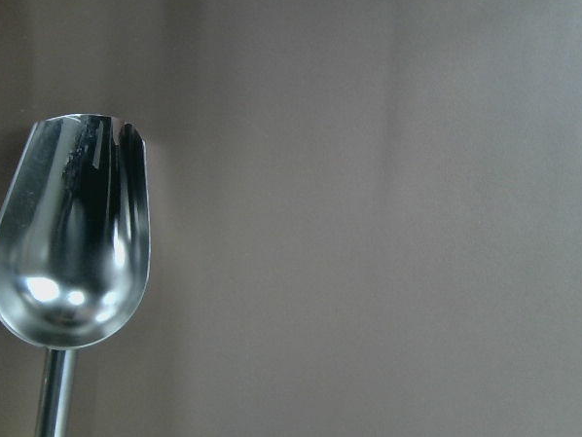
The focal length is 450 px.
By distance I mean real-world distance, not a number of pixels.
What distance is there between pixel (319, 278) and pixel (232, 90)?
~0.149 m
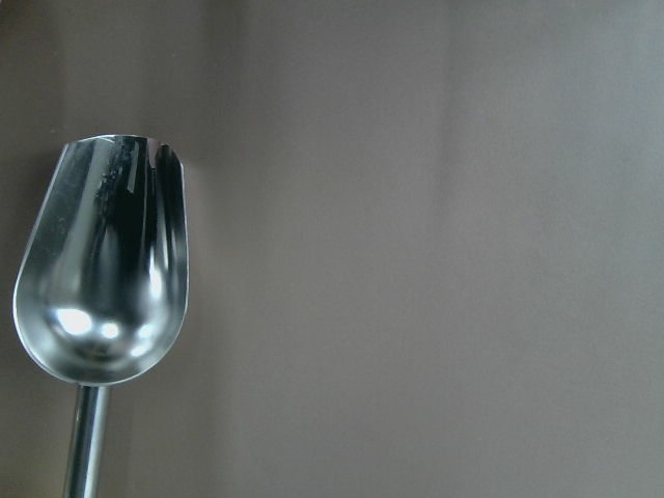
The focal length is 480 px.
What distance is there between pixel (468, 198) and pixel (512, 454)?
~0.195 m
